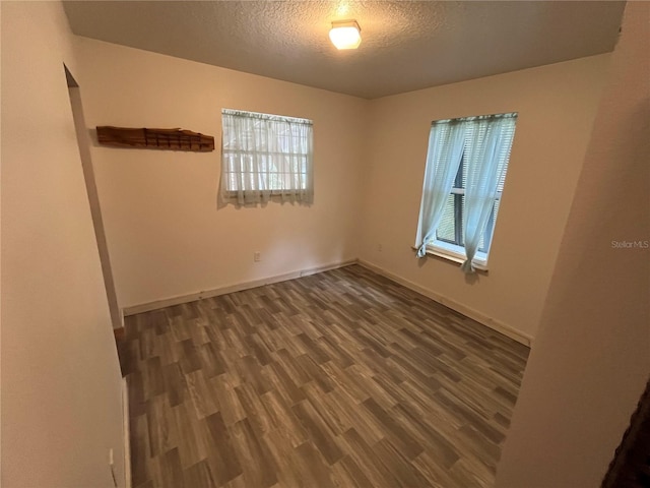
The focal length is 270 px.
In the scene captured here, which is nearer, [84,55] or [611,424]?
[611,424]

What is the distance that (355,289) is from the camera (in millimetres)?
3416

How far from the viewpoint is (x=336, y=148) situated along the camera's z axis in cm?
358

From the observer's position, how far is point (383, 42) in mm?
1901

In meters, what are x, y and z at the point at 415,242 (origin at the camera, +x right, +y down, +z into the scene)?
(1.12, -0.02, 3.35)

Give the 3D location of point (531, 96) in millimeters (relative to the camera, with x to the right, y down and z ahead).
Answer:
(1681, -1202, 2221)

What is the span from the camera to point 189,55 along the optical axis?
2.33 meters

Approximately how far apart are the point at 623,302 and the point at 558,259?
5.0 inches

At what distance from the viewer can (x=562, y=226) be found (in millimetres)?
2170

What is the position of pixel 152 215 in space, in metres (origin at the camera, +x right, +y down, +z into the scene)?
(-1.63, -0.27, 2.58)

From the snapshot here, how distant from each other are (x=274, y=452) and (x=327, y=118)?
3304 millimetres

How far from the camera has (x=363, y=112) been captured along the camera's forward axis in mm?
3666

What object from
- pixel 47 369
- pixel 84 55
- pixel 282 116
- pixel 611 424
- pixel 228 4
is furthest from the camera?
pixel 282 116

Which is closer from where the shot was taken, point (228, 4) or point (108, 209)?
point (228, 4)

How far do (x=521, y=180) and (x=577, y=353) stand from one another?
2337mm

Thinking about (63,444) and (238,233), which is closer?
(63,444)

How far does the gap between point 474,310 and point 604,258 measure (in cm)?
268

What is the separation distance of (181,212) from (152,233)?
1.04 feet

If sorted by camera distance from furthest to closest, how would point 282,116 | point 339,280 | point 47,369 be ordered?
point 339,280
point 282,116
point 47,369

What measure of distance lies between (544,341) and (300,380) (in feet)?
5.54

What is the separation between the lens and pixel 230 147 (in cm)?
279

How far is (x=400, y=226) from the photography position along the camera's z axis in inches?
139

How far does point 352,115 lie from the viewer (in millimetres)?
3582
